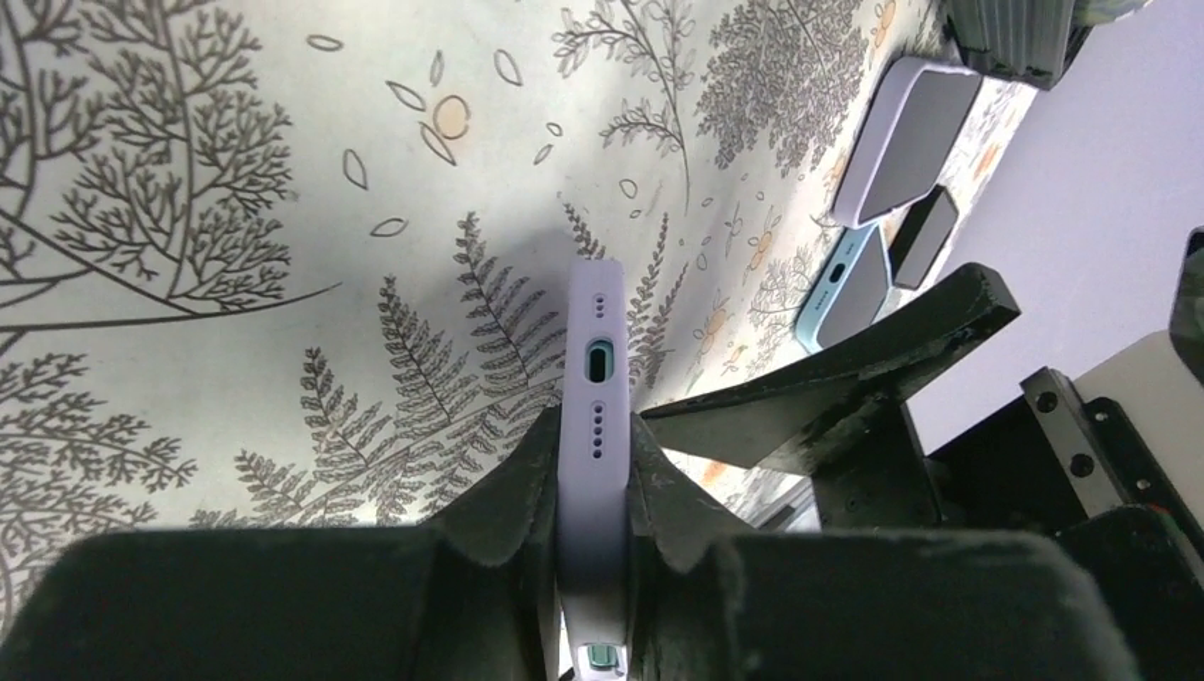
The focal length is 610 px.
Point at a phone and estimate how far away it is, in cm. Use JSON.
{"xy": [926, 95], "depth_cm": 27.2}
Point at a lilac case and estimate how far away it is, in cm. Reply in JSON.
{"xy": [595, 410], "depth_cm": 10.5}
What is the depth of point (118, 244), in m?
0.074
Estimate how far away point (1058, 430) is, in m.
0.159
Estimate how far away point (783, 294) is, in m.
0.287
